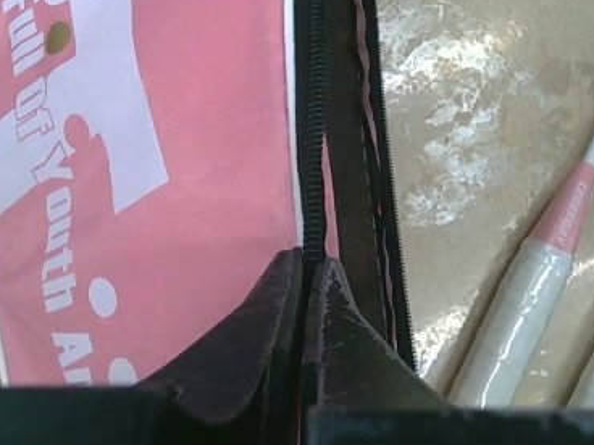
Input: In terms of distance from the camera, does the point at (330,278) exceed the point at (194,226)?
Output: no
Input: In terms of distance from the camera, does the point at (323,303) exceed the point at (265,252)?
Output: no
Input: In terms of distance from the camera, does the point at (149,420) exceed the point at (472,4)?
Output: no
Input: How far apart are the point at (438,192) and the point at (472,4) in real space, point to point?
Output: about 9.6 cm
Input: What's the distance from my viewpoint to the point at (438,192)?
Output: about 29.6 cm
